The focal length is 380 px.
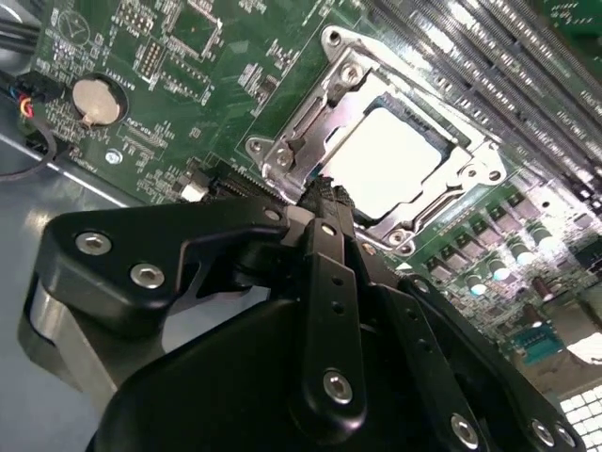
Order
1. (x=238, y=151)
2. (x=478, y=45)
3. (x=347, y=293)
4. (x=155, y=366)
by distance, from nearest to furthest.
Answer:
(x=155, y=366)
(x=347, y=293)
(x=478, y=45)
(x=238, y=151)

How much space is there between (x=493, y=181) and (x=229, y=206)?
127 millimetres

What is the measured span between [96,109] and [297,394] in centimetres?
15.2

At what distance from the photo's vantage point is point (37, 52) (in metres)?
0.15

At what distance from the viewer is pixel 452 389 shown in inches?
2.88

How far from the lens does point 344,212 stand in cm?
14.1

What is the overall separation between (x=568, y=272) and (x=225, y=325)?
0.20 m

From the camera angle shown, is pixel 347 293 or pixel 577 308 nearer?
pixel 347 293

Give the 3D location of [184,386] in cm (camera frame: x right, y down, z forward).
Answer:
(-1.8, 2.5, 5.8)

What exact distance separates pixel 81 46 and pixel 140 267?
0.13m

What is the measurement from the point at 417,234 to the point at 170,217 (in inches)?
5.25

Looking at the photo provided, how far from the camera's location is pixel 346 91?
0.15 meters

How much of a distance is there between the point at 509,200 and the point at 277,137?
112mm

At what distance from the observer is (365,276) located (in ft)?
0.35

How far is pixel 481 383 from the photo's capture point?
9.0 centimetres

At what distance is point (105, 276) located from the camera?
66 mm

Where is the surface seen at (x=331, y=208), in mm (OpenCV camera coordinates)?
(12, -6, 138)

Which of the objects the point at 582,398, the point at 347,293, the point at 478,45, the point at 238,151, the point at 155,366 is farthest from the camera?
the point at 582,398

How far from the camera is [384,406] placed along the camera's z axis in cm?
7.1

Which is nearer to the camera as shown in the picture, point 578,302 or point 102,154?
point 102,154

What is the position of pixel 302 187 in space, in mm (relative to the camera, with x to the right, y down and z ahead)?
(1, -17, 173)

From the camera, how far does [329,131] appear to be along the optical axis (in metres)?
0.16

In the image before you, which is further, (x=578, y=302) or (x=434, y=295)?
(x=578, y=302)
